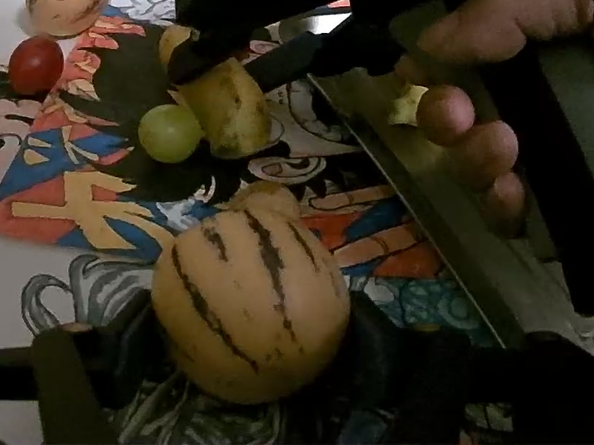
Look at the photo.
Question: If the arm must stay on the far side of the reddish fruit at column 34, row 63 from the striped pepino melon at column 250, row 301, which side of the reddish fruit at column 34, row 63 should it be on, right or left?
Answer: left

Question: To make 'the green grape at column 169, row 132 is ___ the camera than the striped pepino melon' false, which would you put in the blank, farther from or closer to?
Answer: closer to

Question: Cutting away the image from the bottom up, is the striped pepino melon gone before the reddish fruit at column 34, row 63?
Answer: yes

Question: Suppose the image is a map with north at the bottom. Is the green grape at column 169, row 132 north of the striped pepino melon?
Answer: no

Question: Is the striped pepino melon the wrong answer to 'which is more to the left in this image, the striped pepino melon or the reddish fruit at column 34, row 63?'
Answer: yes

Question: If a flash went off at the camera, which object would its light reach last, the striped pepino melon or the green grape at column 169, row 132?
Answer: the green grape

